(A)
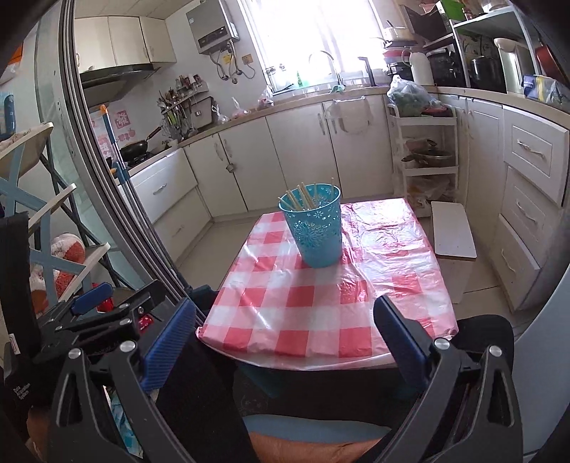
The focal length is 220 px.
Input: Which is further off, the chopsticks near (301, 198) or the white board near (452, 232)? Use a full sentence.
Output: Of the two, the chopsticks near (301, 198) and the white board near (452, 232), the farther is the white board.
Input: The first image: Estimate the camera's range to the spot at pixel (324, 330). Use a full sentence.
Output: The spot at pixel (324, 330) is at a depth of 14 inches.
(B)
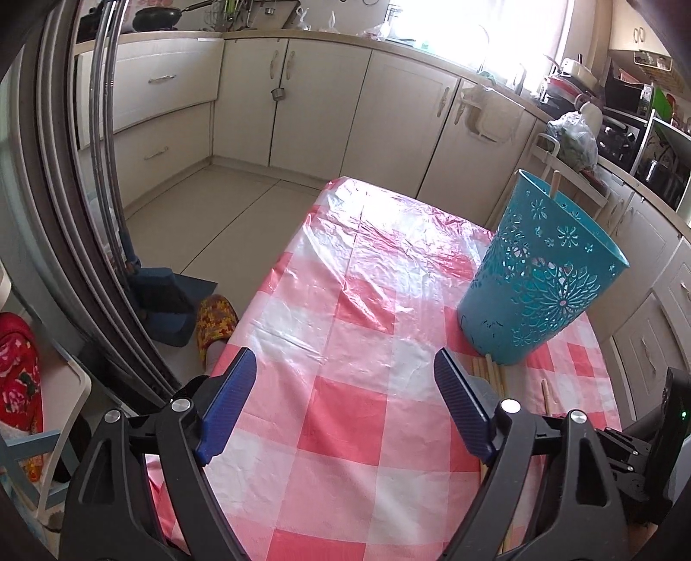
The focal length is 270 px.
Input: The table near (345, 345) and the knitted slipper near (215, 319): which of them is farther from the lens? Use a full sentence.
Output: When the table near (345, 345) and the knitted slipper near (215, 319) are compared by camera distance, the farther is the knitted slipper.
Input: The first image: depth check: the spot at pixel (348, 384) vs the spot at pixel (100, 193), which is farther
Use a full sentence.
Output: Between the spot at pixel (348, 384) and the spot at pixel (100, 193), the object deeper in the scene is the spot at pixel (348, 384).
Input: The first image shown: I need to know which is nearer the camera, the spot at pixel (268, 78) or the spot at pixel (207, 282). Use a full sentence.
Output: Of the spot at pixel (268, 78) and the spot at pixel (207, 282), the one in front from the camera's view is the spot at pixel (207, 282).
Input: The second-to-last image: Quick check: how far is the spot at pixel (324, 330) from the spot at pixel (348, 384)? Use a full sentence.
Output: The segment joining the spot at pixel (324, 330) and the spot at pixel (348, 384) has a length of 18 inches.
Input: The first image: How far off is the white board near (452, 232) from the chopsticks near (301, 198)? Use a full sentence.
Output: The vector from the chopsticks near (301, 198) to the white board near (452, 232) has a length of 24 inches.
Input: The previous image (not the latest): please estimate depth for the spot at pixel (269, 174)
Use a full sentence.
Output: The distance between the camera and the spot at pixel (269, 174) comes out to 58 inches.
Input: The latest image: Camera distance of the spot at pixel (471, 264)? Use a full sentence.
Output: Seen from the camera, the spot at pixel (471, 264) lies at a depth of 13 inches.
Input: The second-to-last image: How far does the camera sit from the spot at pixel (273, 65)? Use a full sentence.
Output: In camera coordinates, the spot at pixel (273, 65) has a depth of 57 inches.
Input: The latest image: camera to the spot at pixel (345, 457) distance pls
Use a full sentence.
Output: The spot at pixel (345, 457) lies at roughly 6 inches from the camera.
